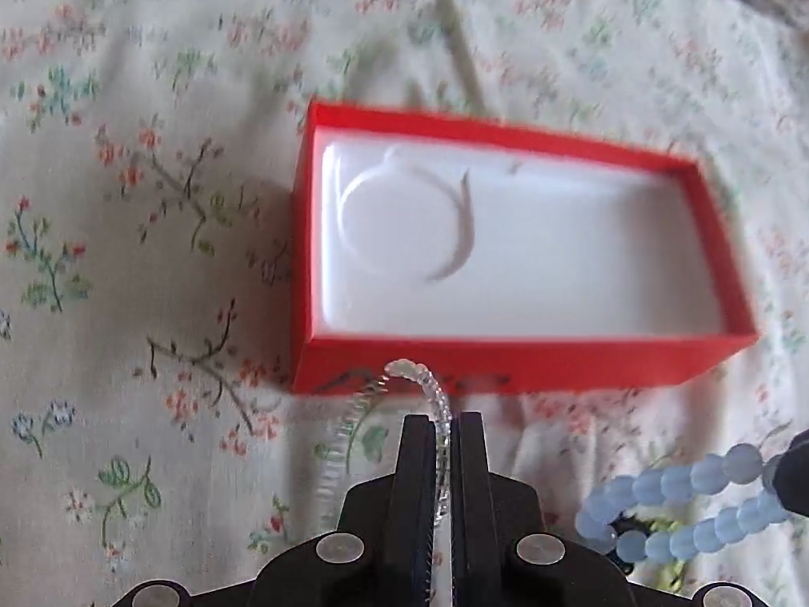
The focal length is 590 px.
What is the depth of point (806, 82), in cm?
49.6
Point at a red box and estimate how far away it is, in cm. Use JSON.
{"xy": [499, 296], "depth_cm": 21.3}
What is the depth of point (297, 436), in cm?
19.9
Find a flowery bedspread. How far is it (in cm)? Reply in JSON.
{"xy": [73, 36], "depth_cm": 24.0}
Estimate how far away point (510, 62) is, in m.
0.348
